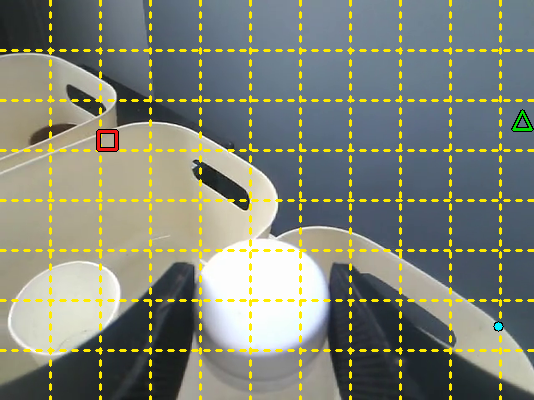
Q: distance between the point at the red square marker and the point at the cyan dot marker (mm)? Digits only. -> 338
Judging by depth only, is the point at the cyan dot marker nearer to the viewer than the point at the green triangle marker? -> yes
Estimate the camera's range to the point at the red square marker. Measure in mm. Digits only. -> 377
